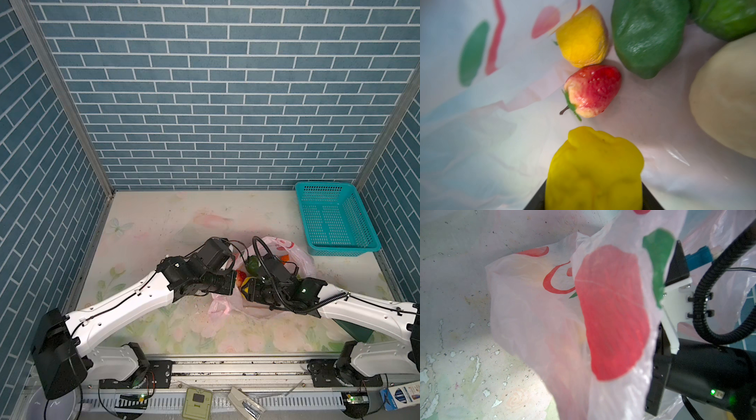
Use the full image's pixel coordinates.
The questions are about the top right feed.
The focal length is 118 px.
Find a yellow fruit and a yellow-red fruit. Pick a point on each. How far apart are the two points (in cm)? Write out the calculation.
Yellow fruit: pixel (594, 169), depth ≈ 6.7 cm
Yellow-red fruit: pixel (582, 38), depth ≈ 12.2 cm
Difference across the image ≈ 10.1 cm
Depth difference = 12.2 - 6.7 = 5.5 cm
Distance = √(difference across the image² + depth difference²) = √(10.1² + 5.5²) = 11.5 cm
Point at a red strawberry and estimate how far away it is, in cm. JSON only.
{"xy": [592, 91], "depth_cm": 13.2}
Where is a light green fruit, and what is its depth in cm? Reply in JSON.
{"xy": [727, 16], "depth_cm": 7.6}
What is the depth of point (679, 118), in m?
0.13
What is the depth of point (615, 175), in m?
0.07
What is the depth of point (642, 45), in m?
0.10
